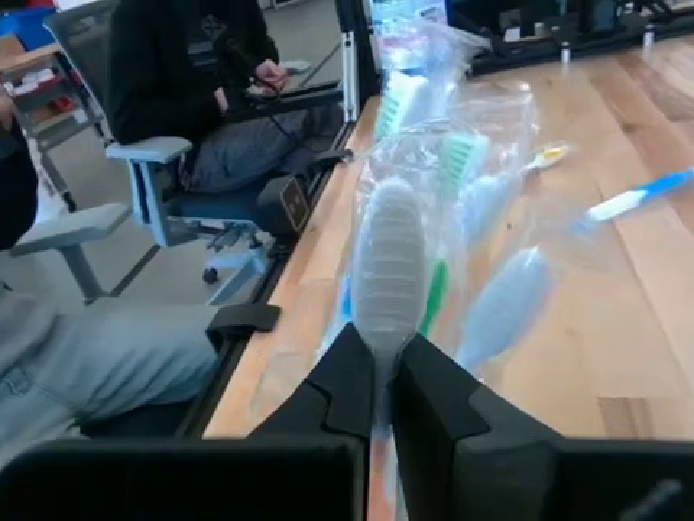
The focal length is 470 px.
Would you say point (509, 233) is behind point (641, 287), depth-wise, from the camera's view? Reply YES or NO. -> YES.
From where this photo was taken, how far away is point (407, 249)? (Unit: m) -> About 0.09 meters.
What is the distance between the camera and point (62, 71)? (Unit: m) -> About 3.66 meters.
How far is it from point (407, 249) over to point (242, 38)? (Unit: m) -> About 1.47 meters.
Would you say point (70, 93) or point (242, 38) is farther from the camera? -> Point (70, 93).
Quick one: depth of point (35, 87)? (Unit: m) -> About 3.55 meters.
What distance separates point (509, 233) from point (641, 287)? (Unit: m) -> About 0.11 meters.
